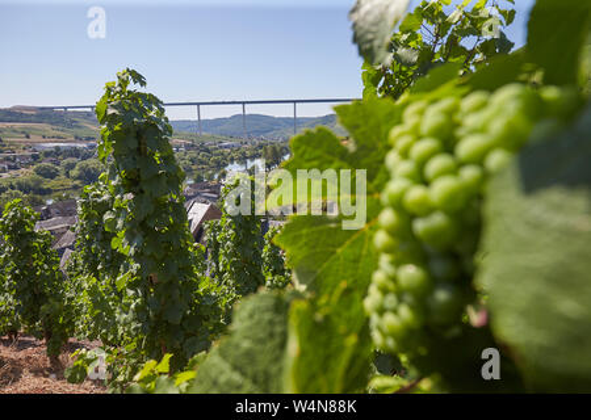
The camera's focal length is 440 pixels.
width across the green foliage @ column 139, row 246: 2.8 ft
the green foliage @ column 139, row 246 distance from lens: 10.2 ft
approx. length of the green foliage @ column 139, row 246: 6.9 ft
